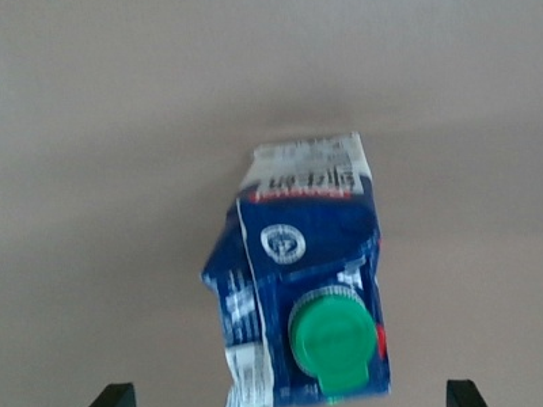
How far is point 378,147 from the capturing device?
0.370 m

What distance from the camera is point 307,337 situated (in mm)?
193

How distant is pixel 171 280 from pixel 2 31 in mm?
209

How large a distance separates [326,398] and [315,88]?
223mm

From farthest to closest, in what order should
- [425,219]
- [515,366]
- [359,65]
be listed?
[515,366], [425,219], [359,65]

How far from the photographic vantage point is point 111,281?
420 millimetres

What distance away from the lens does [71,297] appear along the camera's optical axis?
0.428m

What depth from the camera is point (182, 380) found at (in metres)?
0.442

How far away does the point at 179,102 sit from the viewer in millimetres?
373

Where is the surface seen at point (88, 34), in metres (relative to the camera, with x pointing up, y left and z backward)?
(0.114, 0.122, -0.366)

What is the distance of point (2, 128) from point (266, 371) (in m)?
0.294

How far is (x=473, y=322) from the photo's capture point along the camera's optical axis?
0.403 meters

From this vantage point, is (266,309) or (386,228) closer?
(266,309)

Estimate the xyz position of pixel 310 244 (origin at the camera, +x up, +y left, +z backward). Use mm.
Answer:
(-16, -15, -205)

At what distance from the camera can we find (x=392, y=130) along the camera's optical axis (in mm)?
365

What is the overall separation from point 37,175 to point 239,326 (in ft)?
0.871

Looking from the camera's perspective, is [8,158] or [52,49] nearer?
[52,49]

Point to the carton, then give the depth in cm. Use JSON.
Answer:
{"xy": [304, 297], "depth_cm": 19.6}
